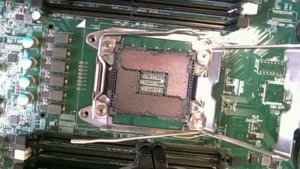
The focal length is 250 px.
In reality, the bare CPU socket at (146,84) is 5.8 centimetres wide.
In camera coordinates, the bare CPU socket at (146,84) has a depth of 18.3 centimetres.
